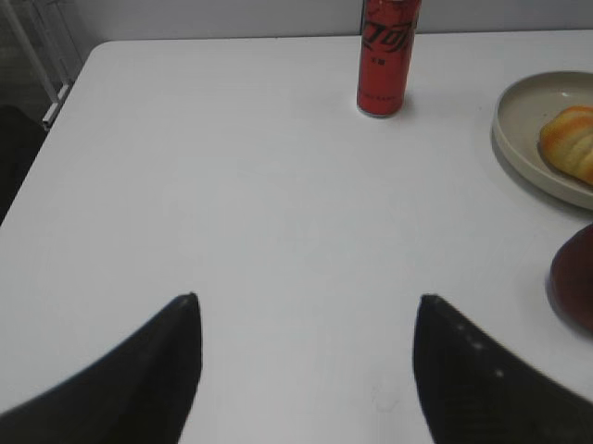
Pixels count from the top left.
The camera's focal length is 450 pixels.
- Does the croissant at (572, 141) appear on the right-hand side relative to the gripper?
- yes
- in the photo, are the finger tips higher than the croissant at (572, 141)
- no
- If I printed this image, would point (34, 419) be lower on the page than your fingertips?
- yes
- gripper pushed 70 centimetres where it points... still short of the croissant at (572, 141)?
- no
